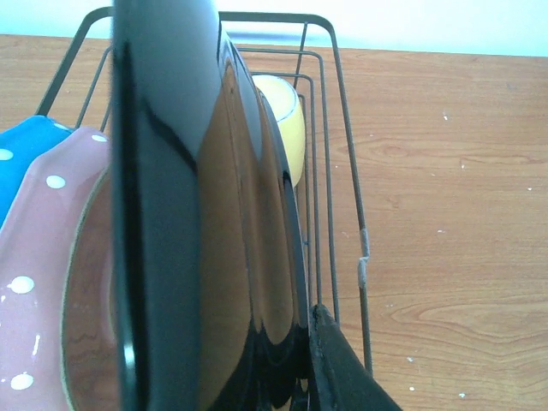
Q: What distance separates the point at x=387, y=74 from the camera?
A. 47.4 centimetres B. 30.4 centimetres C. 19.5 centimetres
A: A. 47.4 centimetres
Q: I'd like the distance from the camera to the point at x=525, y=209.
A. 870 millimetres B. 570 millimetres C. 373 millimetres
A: C. 373 millimetres
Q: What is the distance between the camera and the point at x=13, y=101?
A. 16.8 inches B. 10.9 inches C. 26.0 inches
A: A. 16.8 inches
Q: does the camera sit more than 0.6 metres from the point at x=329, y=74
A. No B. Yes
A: A. No
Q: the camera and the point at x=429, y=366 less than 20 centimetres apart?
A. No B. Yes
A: A. No
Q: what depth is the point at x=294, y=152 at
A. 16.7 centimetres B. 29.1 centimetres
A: B. 29.1 centimetres
